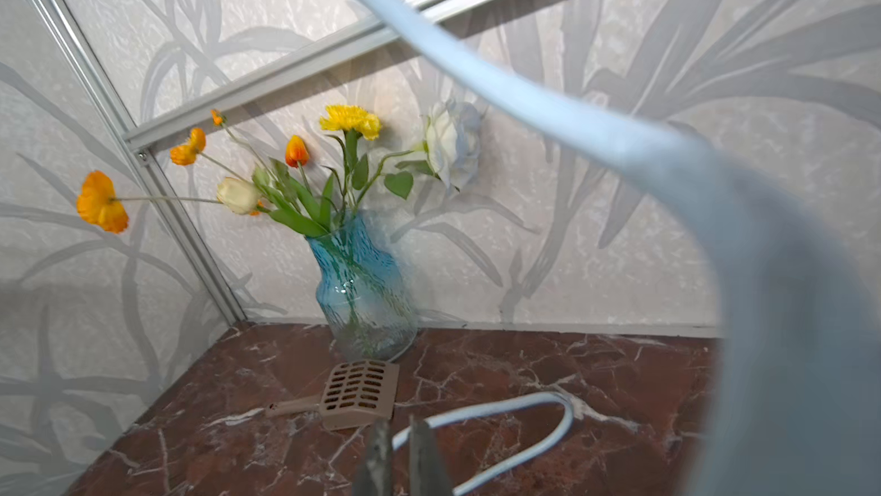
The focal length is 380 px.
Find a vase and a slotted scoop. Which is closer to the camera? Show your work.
Vase: at (363, 300), depth ≈ 51.8 cm
Slotted scoop: at (355, 401), depth ≈ 46.7 cm
Compare the depths: 46.7 < 51.8
Closer: slotted scoop
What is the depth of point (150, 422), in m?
0.615
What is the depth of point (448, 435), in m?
0.412
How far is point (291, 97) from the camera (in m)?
0.535
